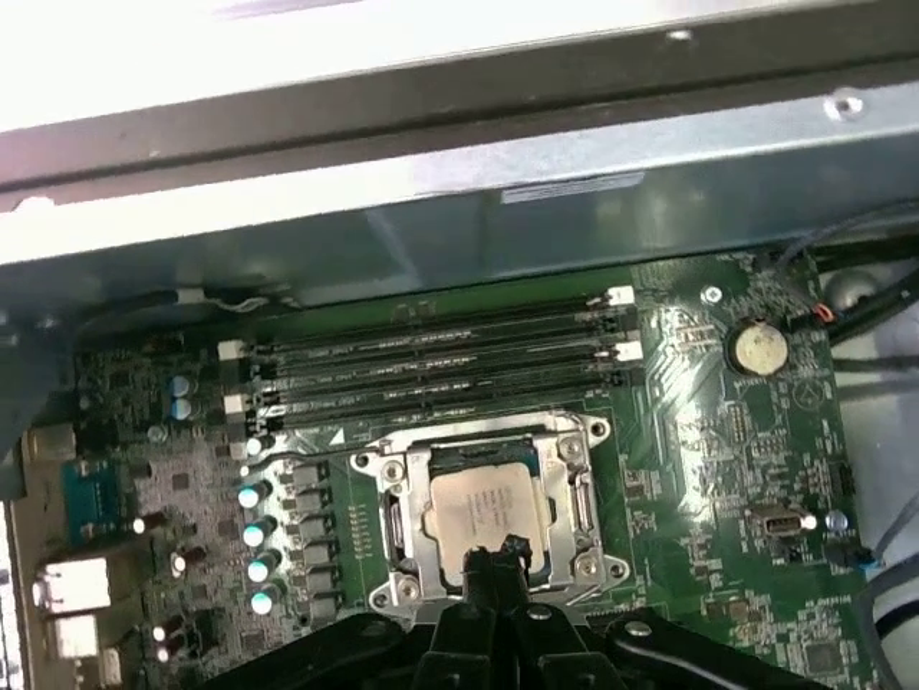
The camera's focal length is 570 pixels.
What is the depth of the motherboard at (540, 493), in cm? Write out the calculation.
Physical size ≈ 30.6 cm
Endpoints: (68, 537), (847, 466)
Apparent size = √((847 - 68)² + (537 - 466)²) = 782 px
Distance from the camera = focal length · physical size / apparent size = 570 · 30.6 / 782 = 22.3 cm
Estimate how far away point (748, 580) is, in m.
0.224
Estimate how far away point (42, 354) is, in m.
0.182
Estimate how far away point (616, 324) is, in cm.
21.6
